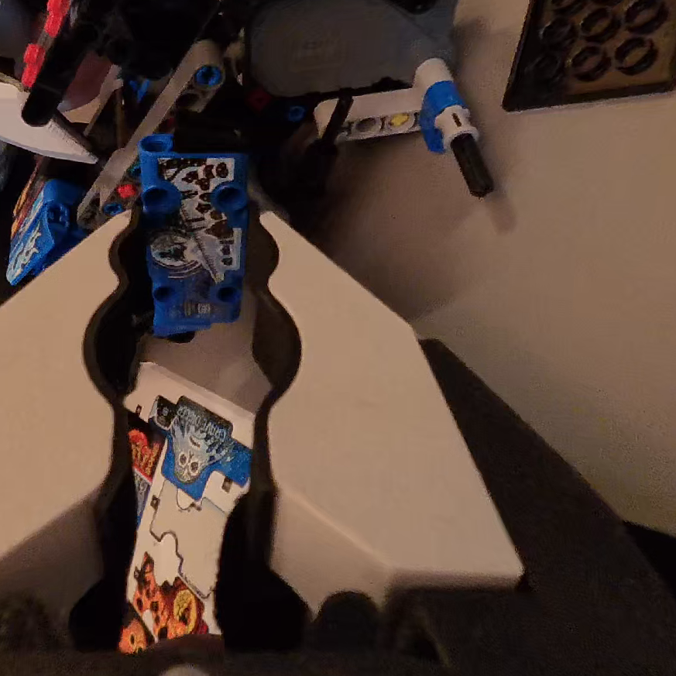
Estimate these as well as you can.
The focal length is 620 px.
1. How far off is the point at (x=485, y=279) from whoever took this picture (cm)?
14.3 cm
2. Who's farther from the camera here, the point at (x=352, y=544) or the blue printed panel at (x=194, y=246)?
the blue printed panel at (x=194, y=246)
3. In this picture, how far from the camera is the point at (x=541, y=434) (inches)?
5.1 in
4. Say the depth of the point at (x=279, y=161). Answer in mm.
155 mm
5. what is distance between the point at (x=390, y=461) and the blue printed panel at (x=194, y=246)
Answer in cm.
7.4 cm
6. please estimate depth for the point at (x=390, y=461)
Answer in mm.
80 mm
